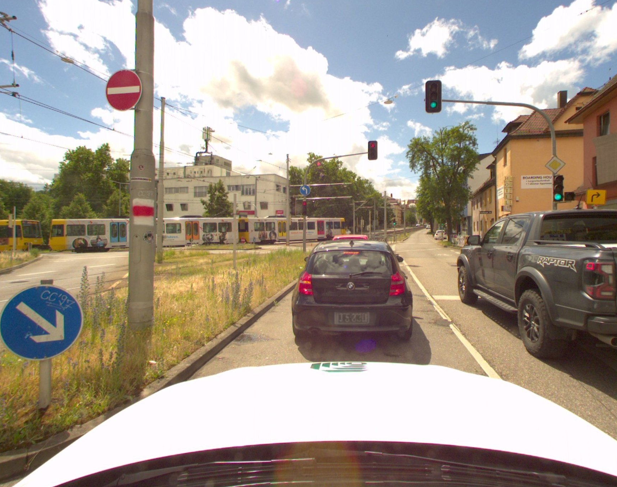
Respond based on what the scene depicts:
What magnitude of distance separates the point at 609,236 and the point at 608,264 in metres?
1.78

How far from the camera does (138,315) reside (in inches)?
201

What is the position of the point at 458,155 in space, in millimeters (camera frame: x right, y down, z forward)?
(15333, -8887, 34006)

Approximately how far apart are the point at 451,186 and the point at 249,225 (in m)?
23.9

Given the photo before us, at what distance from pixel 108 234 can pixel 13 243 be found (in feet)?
24.7

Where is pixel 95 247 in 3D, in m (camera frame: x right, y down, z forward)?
(-21.56, 0.39, 37.15)

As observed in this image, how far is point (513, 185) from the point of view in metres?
24.9

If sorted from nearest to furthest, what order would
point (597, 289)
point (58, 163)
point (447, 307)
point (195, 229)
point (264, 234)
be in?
point (597, 289), point (447, 307), point (195, 229), point (264, 234), point (58, 163)

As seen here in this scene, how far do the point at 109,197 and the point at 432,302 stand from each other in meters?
75.7

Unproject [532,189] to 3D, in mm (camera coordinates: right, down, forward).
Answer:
(16852, -3987, 24656)

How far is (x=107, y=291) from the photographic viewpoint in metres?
10.0

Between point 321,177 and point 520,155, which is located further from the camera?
point 321,177

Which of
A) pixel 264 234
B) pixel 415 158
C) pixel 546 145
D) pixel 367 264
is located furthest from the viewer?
pixel 264 234

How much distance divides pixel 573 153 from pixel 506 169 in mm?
4536

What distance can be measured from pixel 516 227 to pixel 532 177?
2427 centimetres

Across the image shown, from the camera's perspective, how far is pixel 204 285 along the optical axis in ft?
29.7

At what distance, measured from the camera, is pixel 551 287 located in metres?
3.68

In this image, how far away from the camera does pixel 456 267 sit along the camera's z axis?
14.1 m

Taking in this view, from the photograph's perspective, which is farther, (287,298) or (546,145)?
(546,145)

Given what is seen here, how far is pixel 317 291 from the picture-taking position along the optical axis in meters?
4.57

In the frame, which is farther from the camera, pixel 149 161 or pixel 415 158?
pixel 415 158

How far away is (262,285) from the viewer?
26.2 feet

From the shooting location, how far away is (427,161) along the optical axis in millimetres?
37807
